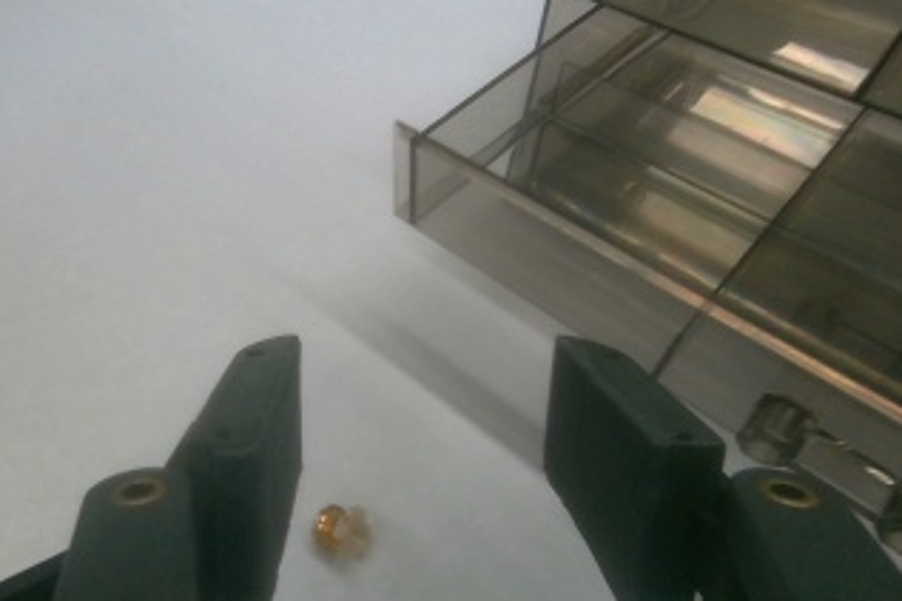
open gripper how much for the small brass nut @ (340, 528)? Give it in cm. 1.4
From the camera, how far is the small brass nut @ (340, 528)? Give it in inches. 5.8
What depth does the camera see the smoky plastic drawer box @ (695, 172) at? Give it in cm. 17.3
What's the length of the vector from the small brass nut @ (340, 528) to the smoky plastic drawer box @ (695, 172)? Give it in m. 0.137
